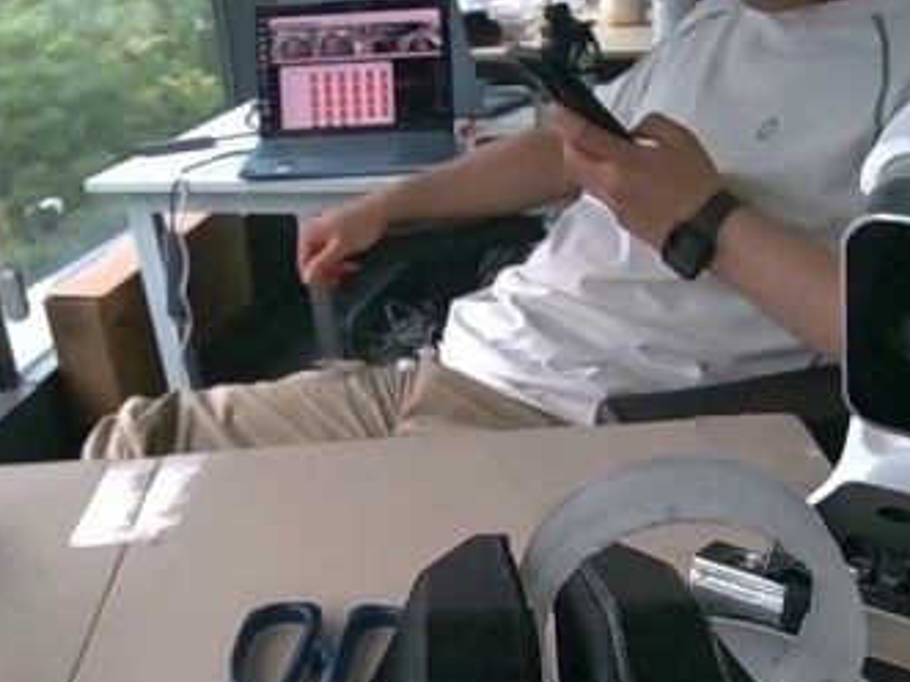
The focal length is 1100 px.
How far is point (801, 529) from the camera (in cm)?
10.5
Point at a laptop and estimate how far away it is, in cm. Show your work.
Location: (356, 75)
Endpoints: (261, 92), (448, 84)
Span in the image = √((448 - 261)² + (92 - 84)²) = 187 px
Real span ≈ 24.6 cm
Distance = focal length · real span / span in the image = 1100 · 24.6 / 187 = 144.7 cm
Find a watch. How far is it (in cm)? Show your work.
Location: (691, 243)
Endpoints: (676, 274), (721, 189)
Span in the image = √((721 - 676)² + (274 - 189)²) = 96 px
Real span ≈ 7.2 cm
Distance = focal length · real span / span in the image = 1100 · 7.2 / 96 = 82.5 cm
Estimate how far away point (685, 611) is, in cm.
8.0
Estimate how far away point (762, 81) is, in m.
0.886
